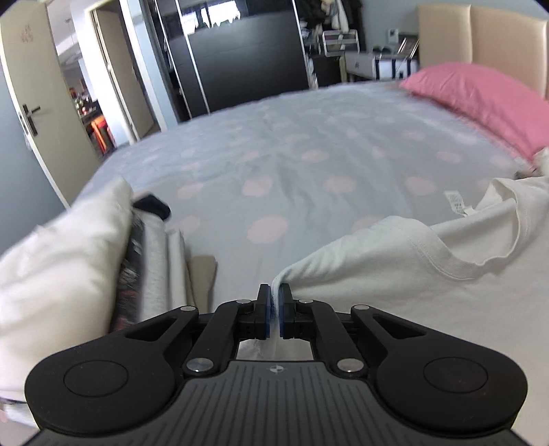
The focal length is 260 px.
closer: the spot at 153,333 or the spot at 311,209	The spot at 153,333
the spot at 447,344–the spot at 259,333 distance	70 mm
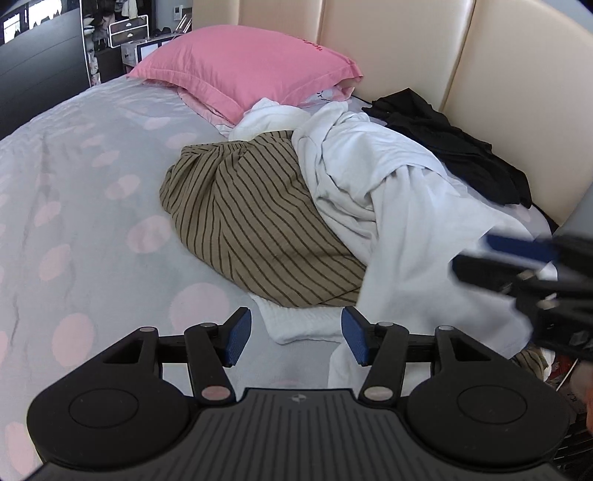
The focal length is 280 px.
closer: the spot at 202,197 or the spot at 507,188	The spot at 202,197
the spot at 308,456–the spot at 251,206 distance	317 mm
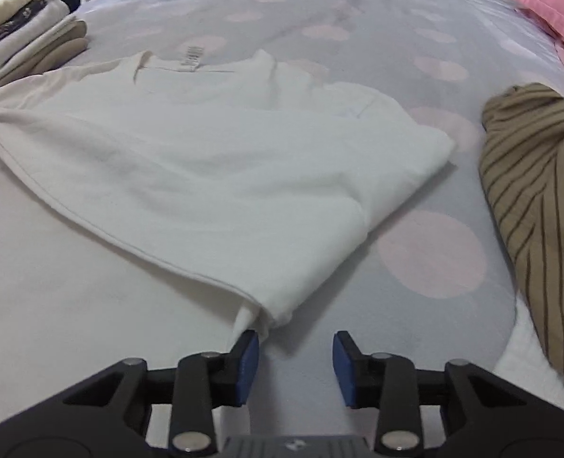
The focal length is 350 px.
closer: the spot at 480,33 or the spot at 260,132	The spot at 260,132
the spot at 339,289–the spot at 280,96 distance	218 mm
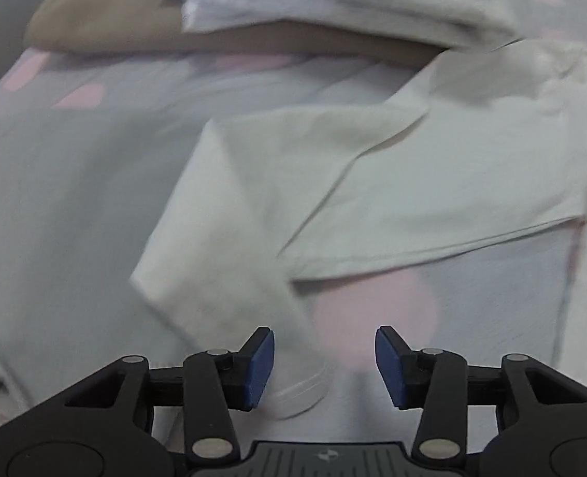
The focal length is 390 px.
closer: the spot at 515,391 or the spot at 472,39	The spot at 515,391
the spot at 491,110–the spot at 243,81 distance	207 mm
